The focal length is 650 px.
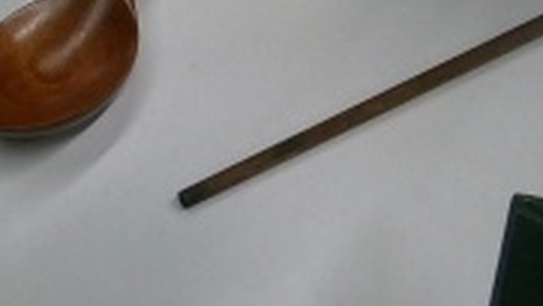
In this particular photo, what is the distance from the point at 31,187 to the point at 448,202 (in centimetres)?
10.4

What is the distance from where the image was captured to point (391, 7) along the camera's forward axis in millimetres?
219

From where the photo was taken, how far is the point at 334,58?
0.200 meters

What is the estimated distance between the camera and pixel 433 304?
0.153m

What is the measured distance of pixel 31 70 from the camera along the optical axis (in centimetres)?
16.5

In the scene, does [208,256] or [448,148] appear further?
[448,148]

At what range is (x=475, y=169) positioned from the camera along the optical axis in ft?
0.593

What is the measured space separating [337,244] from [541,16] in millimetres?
115

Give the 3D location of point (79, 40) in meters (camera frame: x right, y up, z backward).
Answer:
(-0.052, 0.031, -0.172)

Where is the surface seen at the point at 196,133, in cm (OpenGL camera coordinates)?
(-2.0, 0.5, -17.4)

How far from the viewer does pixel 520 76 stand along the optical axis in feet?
0.679

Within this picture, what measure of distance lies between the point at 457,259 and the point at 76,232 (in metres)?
0.090

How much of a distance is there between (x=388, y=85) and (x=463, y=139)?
2.6 cm

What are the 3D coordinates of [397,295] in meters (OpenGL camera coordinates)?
(0.028, -0.032, -0.153)

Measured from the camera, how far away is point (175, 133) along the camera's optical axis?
172 millimetres

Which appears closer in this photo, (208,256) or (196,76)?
(208,256)

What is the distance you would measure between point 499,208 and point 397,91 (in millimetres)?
43

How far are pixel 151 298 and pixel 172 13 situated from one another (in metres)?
0.098

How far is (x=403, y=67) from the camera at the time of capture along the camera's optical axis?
202 millimetres

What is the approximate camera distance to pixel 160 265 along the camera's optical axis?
0.481 ft
